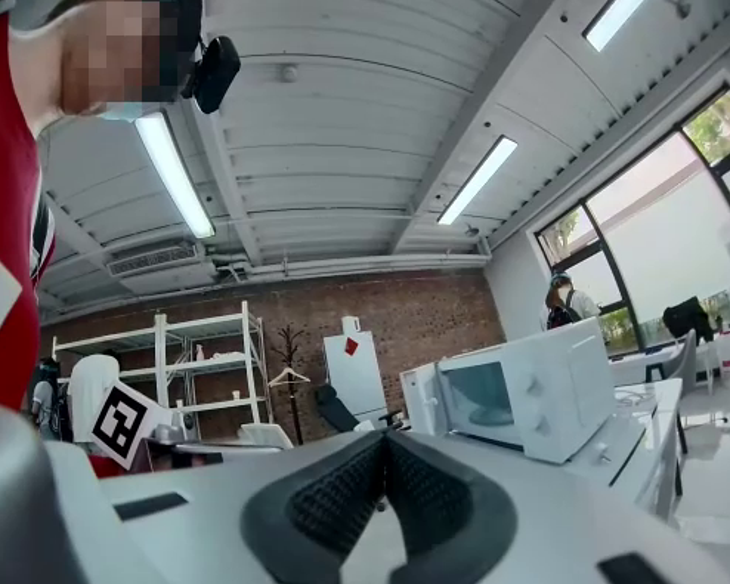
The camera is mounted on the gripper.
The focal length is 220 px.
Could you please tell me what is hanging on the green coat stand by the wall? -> The coat stand is dark, not green; a hanger is on it.
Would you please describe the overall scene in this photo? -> This is a bright indoor room with a pale ceiling, a brick wall at the back and large windows on the right. A person in red leans in close on the left, while shelves, tables and a kitchen appliance fill the room. Dark textured gripper fingers are visible at the bottom.
Now determine: point (435, 277) or the microwave at (538, 379), which is farther from the camera? -> point (435, 277)
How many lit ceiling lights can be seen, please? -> Three lit ceiling lights.
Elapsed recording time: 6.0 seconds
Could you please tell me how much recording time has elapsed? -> The elapsed recording time is 6.0 seconds.
